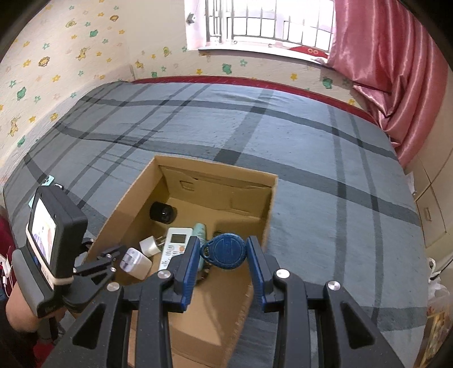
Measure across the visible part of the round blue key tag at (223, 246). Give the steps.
True size ≈ 2.6 cm
Edge pixels: (223, 233), (223, 269)
Size in pixels = 269 − 233 = 36 px
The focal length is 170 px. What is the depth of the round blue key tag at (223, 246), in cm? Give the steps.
Distance from the camera = focal length × true size / size in pixels = 170 × 2.6 / 36 = 12.3 cm
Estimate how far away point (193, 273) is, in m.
0.09
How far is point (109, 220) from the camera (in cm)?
21.2
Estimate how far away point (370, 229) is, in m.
0.29
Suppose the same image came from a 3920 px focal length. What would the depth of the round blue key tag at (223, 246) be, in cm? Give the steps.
Distance from the camera = focal length × true size / size in pixels = 3920 × 2.6 / 36 = 283.1 cm
